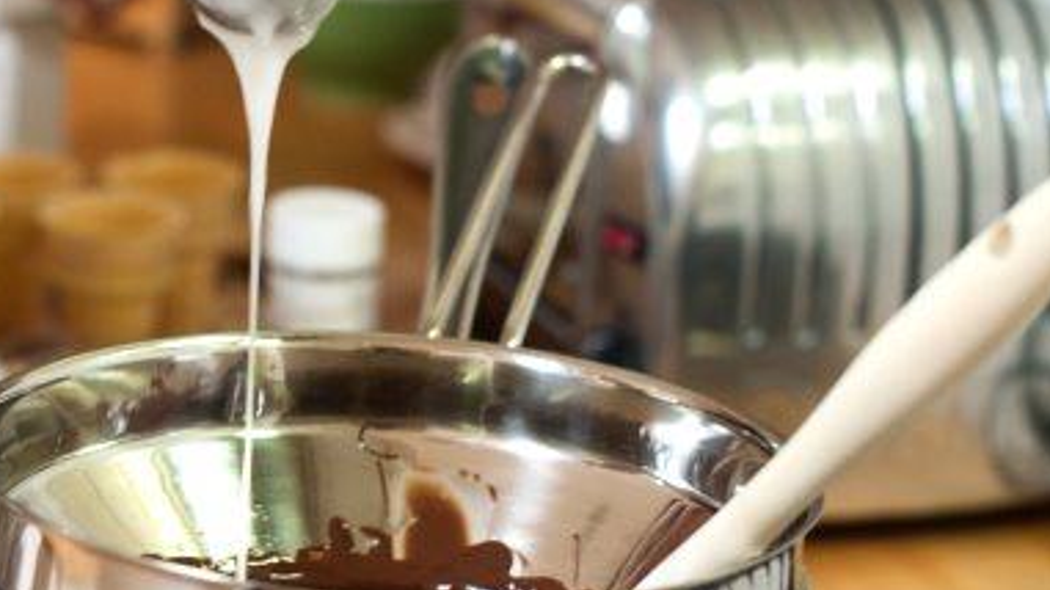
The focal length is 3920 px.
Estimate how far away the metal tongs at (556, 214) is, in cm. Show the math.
Edge pixels: (582, 54), (468, 337)
Physical size ≈ 7.9 cm
Apparent size = √((582 - 468)² + (337 - 54)²) = 305 px
Depth = focal length · physical size / apparent size = 3920 · 7.9 / 305 = 101.5 cm
